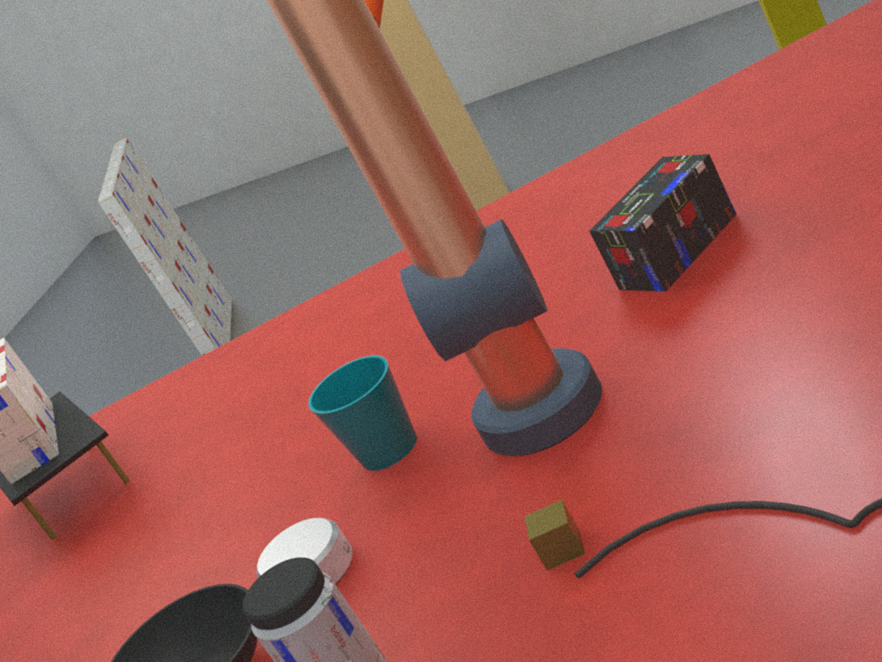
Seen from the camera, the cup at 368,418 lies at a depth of 1.39 meters.
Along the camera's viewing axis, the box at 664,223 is 1.44 meters out.
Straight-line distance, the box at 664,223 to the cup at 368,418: 0.35 meters.
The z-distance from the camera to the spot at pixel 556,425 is 1.30 meters.
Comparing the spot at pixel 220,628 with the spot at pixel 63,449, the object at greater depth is the spot at pixel 63,449.
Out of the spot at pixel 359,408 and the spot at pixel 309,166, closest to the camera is the spot at pixel 359,408.
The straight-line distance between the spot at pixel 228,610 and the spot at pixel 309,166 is 3.85 meters.
